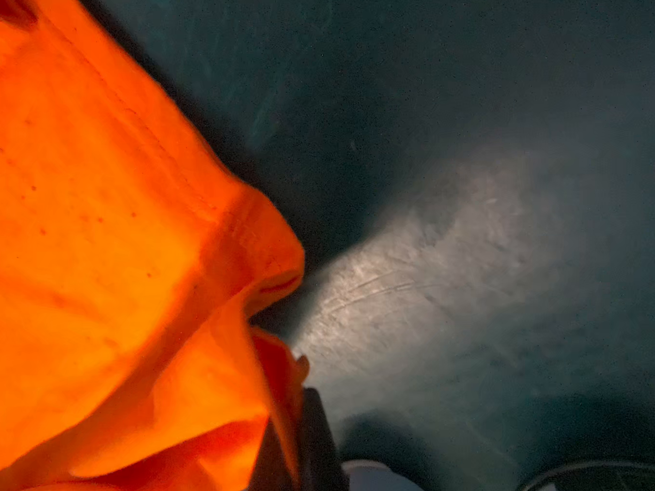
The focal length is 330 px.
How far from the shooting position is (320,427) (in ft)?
0.263

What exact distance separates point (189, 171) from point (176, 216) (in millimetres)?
17

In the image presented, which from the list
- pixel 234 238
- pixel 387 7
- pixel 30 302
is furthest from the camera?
pixel 30 302

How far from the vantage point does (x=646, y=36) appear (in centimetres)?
8.2

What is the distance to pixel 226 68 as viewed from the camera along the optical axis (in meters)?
0.090

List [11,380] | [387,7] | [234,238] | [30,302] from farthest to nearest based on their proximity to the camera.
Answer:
[11,380]
[30,302]
[234,238]
[387,7]

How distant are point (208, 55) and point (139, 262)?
0.079 meters

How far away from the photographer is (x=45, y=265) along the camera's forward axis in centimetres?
13.0

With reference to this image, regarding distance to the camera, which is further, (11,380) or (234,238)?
(11,380)

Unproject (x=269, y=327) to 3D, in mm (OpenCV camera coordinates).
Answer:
(-24, 30, 130)

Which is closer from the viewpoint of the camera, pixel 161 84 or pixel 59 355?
pixel 161 84

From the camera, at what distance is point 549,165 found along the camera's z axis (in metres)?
0.095

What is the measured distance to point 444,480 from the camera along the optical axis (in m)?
0.155

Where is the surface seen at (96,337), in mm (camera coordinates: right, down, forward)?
(-111, 41, 144)

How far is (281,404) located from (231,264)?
50mm

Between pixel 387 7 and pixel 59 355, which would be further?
pixel 59 355

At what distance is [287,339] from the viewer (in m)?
0.131

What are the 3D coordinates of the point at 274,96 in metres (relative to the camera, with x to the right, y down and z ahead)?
(-0.016, -0.041, 0.093)

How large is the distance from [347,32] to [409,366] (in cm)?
10.8

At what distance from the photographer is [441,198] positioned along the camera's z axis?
102 mm

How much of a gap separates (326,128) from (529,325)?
0.292 ft

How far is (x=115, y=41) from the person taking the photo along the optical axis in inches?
3.51
